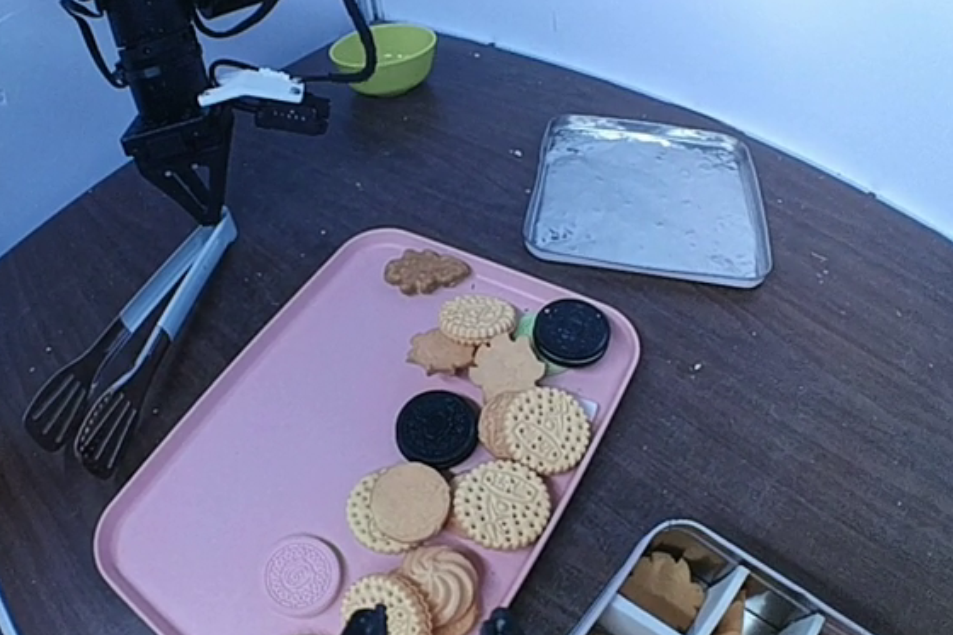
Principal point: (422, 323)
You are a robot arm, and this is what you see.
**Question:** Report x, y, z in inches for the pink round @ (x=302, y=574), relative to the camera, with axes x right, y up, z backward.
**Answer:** (-2.4, -5.1, -10.7)

